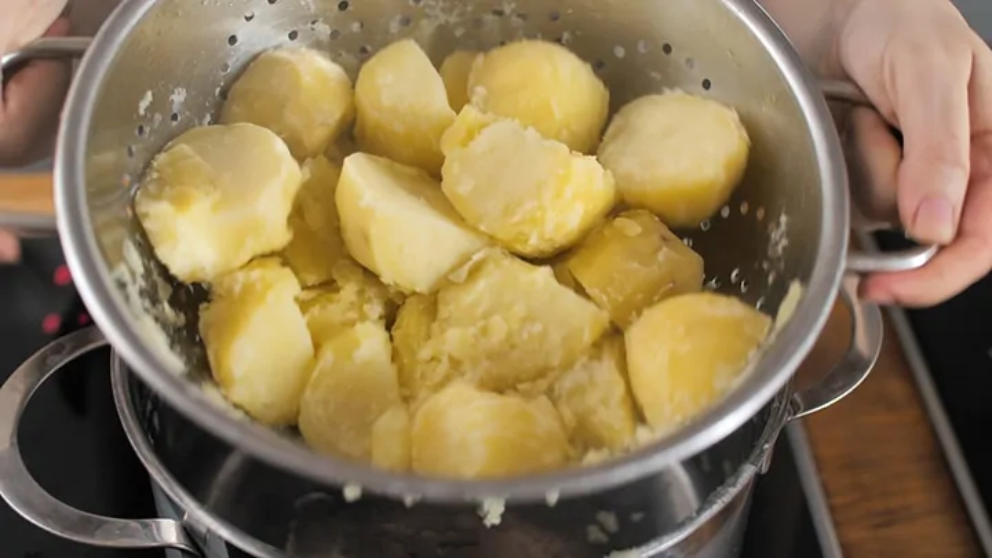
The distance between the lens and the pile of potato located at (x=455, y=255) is 505 mm.
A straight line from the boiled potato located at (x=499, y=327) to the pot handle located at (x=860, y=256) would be 114 mm long.
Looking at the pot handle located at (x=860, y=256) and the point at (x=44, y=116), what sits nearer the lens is the pot handle located at (x=860, y=256).
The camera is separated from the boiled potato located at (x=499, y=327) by 494 mm.
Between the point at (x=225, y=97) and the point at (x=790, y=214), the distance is 199 mm.
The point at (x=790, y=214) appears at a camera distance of 501 mm.
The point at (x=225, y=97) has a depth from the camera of 544 mm.
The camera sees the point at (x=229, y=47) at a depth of 536 mm.
